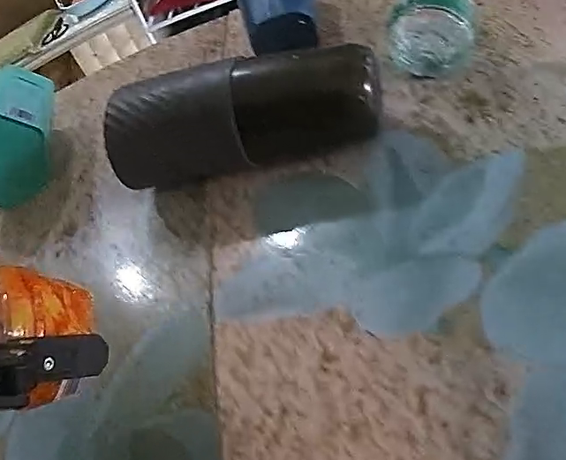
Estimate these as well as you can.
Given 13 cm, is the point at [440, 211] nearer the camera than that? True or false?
False.

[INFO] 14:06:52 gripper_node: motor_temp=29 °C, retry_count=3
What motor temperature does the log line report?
The log line reports a motor temperature of 29 °C.

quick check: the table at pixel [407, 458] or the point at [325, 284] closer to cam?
The table at pixel [407, 458].

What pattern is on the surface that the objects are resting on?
It has large blue-grey leaf or petal shapes on a speckled brown background.

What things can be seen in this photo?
A dark cylinder, a clear glass, a green container, an orange item and a blue object on a table

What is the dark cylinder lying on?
The patterned tabletop

